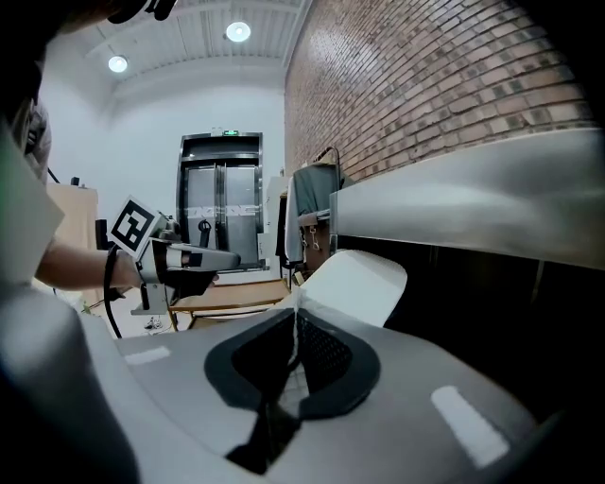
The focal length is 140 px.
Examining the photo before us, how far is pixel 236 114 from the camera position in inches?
101.54

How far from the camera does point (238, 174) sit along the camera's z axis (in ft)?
9.827

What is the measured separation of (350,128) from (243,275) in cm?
305.1

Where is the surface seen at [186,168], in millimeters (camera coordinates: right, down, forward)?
(-2576, -1610, 2550)

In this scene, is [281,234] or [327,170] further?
[281,234]

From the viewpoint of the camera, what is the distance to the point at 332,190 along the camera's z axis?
83.4 cm

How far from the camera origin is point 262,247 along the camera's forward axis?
7.211 feet

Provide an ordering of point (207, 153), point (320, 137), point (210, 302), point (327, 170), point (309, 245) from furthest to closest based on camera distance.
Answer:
point (207, 153)
point (320, 137)
point (327, 170)
point (210, 302)
point (309, 245)

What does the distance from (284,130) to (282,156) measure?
72.8 centimetres

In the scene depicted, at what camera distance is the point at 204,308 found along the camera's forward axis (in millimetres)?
574

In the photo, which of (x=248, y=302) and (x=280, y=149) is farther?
(x=280, y=149)

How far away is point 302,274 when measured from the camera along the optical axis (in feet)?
1.373

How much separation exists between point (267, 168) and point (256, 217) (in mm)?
1162

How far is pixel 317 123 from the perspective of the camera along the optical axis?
1365 mm

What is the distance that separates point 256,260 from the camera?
10.867ft

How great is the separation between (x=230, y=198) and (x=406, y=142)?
10.757 feet

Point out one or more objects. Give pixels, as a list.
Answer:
- slipper (359,283)

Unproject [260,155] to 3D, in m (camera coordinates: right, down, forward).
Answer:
(-0.893, -1.915, 2.923)
